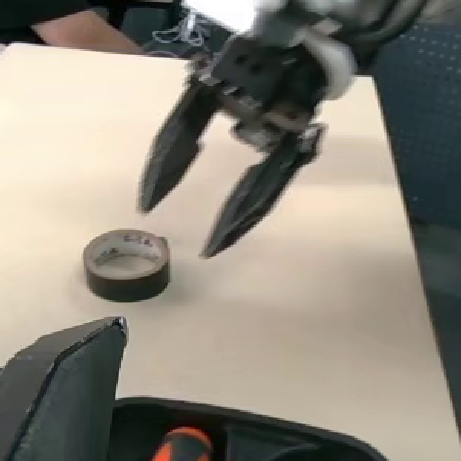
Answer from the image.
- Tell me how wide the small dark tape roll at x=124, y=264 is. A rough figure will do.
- About 0.05 metres
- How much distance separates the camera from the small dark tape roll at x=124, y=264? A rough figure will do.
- About 0.36 metres
